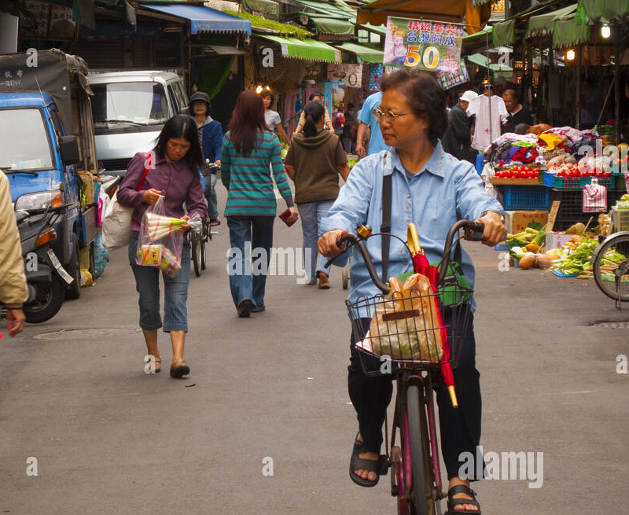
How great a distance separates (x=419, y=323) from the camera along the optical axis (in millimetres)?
4558

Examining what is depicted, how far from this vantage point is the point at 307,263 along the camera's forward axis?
14043 mm

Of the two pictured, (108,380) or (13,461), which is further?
(108,380)

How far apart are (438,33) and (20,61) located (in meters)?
8.47

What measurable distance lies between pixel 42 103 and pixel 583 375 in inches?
275

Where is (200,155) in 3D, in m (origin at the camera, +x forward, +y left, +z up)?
(9.75, 0.86, 0.77)

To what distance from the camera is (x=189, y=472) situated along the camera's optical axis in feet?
22.3

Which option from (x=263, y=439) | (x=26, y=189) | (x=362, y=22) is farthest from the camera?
(x=362, y=22)

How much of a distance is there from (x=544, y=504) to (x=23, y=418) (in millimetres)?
3652

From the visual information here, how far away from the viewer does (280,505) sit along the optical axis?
6.15m

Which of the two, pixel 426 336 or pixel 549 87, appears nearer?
pixel 426 336

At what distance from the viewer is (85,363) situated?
10077mm

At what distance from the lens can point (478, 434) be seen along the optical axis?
5.18 metres

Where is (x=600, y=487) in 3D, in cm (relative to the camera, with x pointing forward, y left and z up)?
(638, -140, -113)

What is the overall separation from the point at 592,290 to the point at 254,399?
19.6 feet

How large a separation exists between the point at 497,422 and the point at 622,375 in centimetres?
177

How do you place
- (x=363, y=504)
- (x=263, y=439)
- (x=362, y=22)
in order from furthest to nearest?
(x=362, y=22) → (x=263, y=439) → (x=363, y=504)

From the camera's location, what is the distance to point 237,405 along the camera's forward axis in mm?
8437

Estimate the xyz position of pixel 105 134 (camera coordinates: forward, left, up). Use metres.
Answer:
(20.81, 3.36, 1.99)

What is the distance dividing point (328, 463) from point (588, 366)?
3230mm

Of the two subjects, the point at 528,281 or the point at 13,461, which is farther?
the point at 528,281

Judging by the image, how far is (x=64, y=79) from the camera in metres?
15.1

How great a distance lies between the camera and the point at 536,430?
758cm
